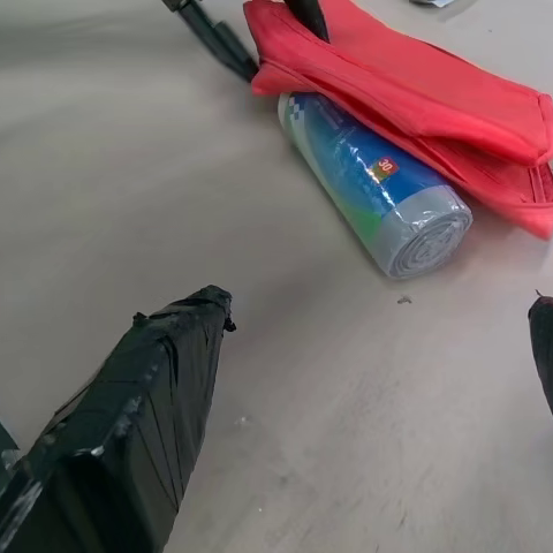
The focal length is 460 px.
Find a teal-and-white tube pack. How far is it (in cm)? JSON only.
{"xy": [369, 184], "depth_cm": 23.5}
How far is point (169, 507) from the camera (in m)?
0.07
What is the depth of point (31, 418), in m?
0.18
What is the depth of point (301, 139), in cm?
27.5
